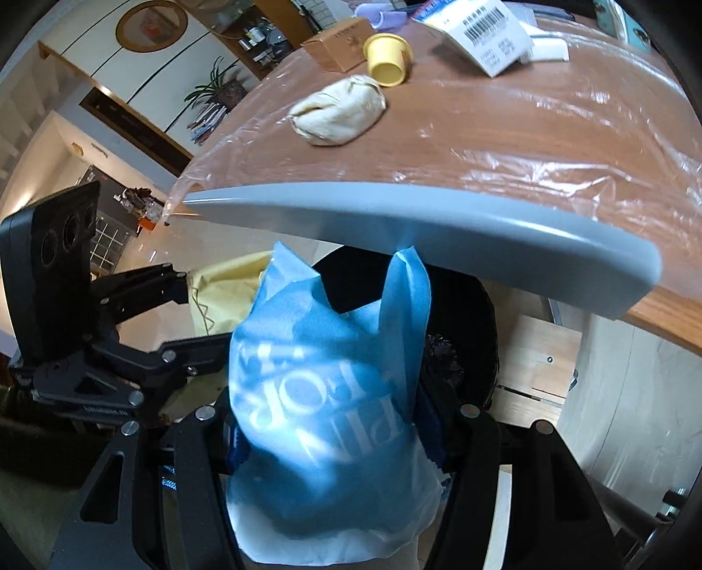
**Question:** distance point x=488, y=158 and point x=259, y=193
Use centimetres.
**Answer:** Looks like 11.0 cm.

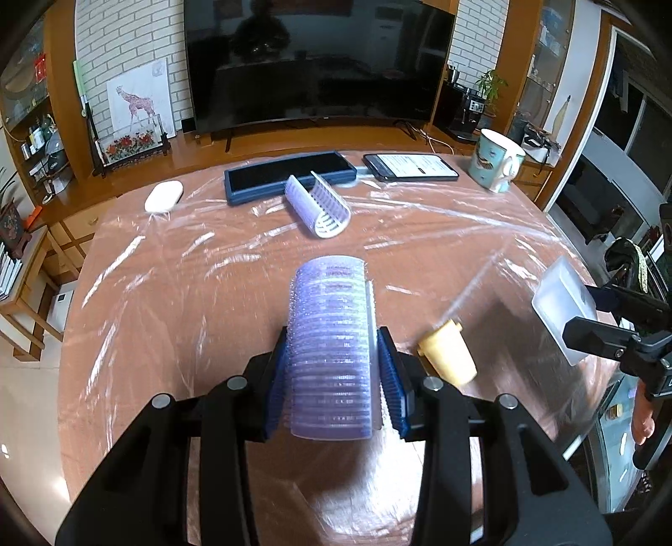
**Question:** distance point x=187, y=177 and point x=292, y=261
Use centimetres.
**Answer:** Looks like 22.3 cm.

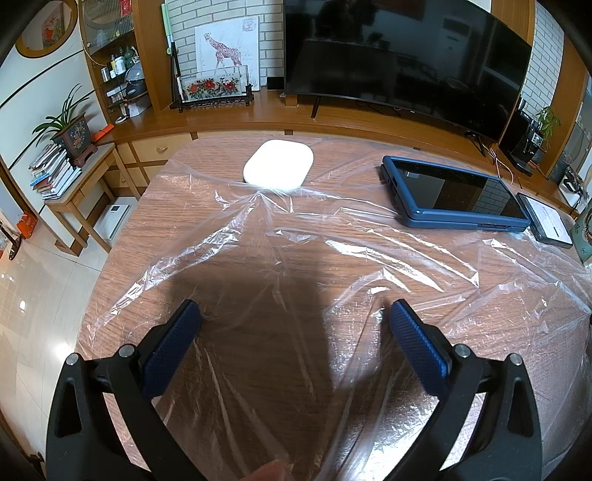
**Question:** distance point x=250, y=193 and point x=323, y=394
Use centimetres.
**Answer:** Looks like 13.3 cm.

